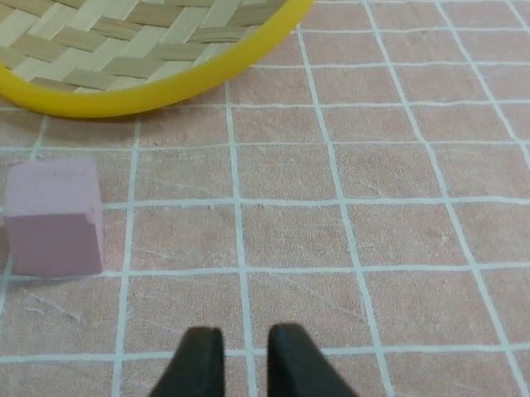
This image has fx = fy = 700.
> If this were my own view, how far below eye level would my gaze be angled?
42°
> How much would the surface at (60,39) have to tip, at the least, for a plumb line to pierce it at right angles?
7°
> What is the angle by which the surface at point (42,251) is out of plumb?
1°
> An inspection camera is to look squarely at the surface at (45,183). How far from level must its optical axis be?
90°
